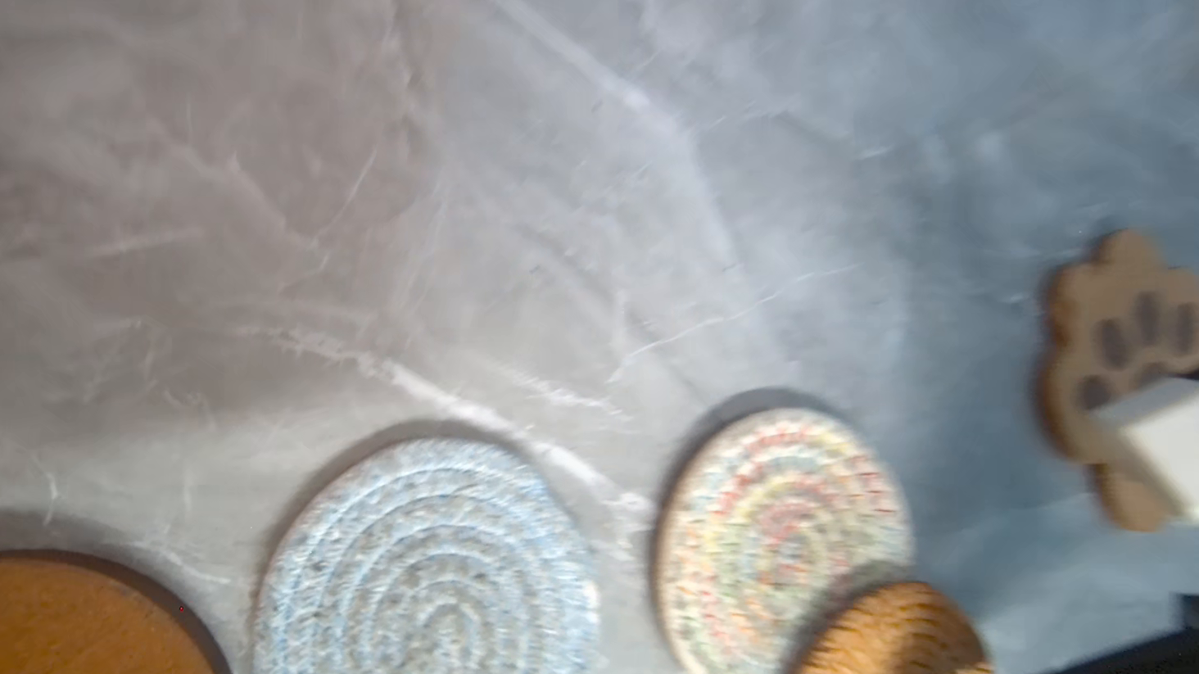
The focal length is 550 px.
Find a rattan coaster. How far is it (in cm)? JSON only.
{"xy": [787, 522], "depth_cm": 19.9}
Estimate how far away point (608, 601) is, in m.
0.187
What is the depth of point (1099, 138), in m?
0.259
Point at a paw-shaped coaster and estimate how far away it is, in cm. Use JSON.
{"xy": [1131, 311], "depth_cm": 24.9}
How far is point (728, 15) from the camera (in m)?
0.209
